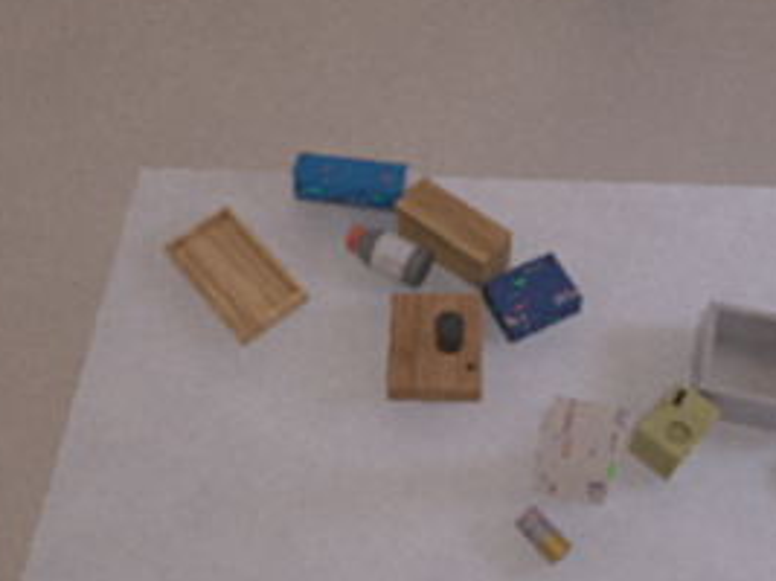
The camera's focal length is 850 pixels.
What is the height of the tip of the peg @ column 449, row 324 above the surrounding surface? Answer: 36 millimetres
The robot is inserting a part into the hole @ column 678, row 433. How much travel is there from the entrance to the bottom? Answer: 11 millimetres
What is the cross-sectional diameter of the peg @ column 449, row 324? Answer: 30 millimetres
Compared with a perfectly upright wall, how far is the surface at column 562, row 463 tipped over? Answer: 16°
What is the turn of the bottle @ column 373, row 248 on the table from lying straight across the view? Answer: 31°
